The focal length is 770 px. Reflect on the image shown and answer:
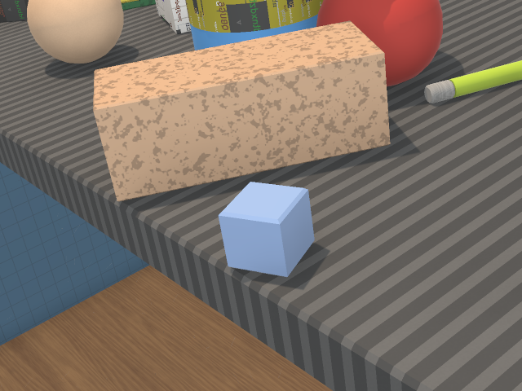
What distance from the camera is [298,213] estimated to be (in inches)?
11.57

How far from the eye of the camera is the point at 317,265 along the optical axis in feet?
0.976

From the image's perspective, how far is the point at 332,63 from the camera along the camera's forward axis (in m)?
0.352

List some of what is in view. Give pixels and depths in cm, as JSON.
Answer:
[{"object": "block", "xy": [267, 228], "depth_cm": 28.4}]

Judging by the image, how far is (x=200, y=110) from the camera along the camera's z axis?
0.351 m

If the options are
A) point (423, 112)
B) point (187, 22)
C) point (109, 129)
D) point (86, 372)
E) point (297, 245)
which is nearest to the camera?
point (297, 245)

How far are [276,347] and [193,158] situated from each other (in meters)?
0.106

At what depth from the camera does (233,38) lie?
0.441m

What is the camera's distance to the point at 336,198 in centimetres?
34.0

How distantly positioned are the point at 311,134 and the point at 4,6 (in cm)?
43.0

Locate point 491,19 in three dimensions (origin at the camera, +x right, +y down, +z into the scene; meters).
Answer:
(0.155, -0.119, 0.519)

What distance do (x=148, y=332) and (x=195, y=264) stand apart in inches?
43.54

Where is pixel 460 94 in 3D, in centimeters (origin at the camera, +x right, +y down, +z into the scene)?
(10.7, -5.4, 41.3)

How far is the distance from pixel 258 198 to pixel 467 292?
0.277 feet

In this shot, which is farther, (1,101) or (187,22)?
(187,22)

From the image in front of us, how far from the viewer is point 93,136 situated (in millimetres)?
439

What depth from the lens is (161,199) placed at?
0.361 m
